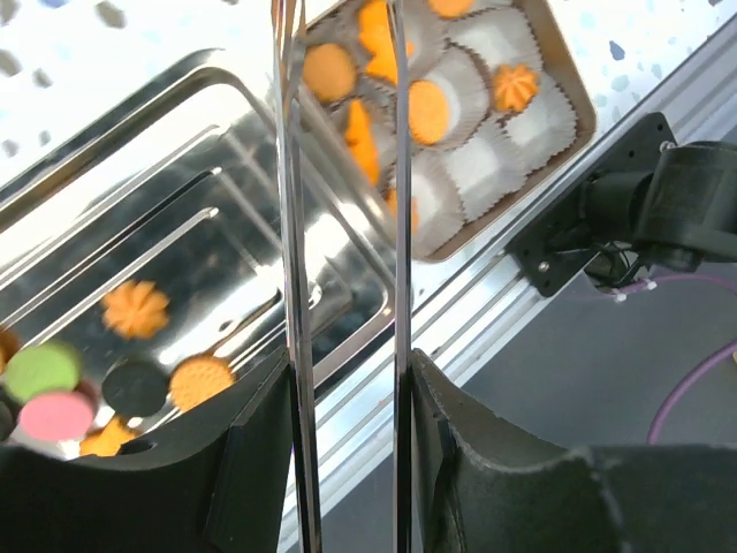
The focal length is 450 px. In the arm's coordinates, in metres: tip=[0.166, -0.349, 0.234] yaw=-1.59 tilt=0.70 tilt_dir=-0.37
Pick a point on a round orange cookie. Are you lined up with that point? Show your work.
Round orange cookie: pixel (200, 377)
Spot straight below the gripper: (285, 259)
Gap right in the picture ≈ -0.067 m
Gap up in the picture ≈ -0.086 m
Picture right, in the arm's axes = (cos(yaw), sin(yaw)) = (cos(-1.59), sin(-1.59)) = (-0.019, -1.000)
Picture up, in the arm's axes = (-sin(yaw), cos(yaw)) = (1.000, -0.019)
Move = gap right × picture right + gap up × picture up = -0.067 × (-0.019, -1.000) + (-0.086) × (1.000, -0.019) = (-0.085, 0.069) m
New position = tip + move = (0.166, -0.349) + (-0.085, 0.069) = (0.081, -0.280) m
Length of the move = √((-0.085)² + 0.069²) = 0.109 m
Lined up (within 0.02 m)? 0.109 ≥ 0.02, so no
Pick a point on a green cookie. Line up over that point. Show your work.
Green cookie: pixel (44, 368)
Spot straight below the gripper: (285, 259)
Gap right in the picture ≈ -0.170 m
Gap up in the picture ≈ -0.068 m
Picture right, in the arm's axes = (cos(yaw), sin(yaw)) = (cos(-1.59), sin(-1.59)) = (-0.019, -1.000)
Picture up, in the arm's axes = (-sin(yaw), cos(yaw)) = (1.000, -0.019)
Move = gap right × picture right + gap up × picture up = -0.170 × (-0.019, -1.000) + (-0.068) × (1.000, -0.019) = (-0.065, 0.171) m
New position = tip + move = (0.166, -0.349) + (-0.065, 0.171) = (0.101, -0.178) m
Length of the move = √((-0.065)² + 0.171²) = 0.183 m
Lined up before the move (within 0.02 m)? 0.183 ≥ 0.02, so no
